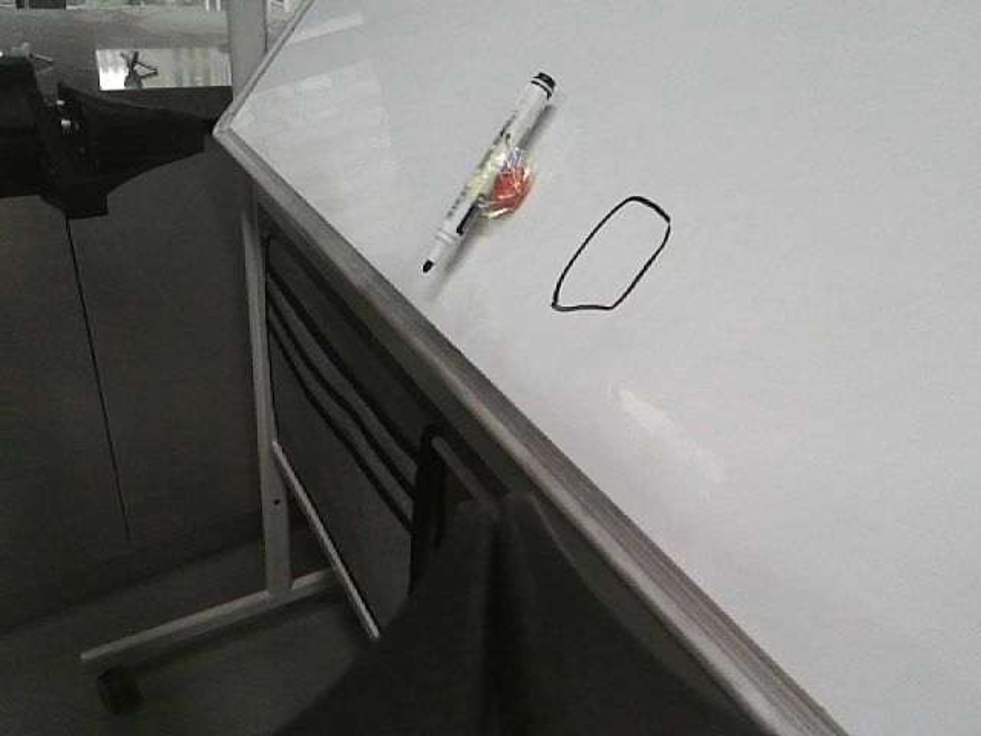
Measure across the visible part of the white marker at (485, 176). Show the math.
Physical size: about 13.5 cm
Endpoints: (426, 272), (548, 77)
Size in the image = sqrt((548 - 426)^2 + (272 - 77)^2) = 230 px
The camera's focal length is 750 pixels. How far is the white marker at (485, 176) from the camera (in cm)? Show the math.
Distance from the camera = focal length * physical size / size in the image = 750 * 13.5 / 230 = 44.0 cm
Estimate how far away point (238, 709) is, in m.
1.161
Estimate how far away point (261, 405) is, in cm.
100.9
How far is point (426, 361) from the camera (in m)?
0.441
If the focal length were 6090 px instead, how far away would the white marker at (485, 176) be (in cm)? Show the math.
Distance from the camera = focal length * physical size / size in the image = 6090 * 13.5 / 230 = 357.5 cm
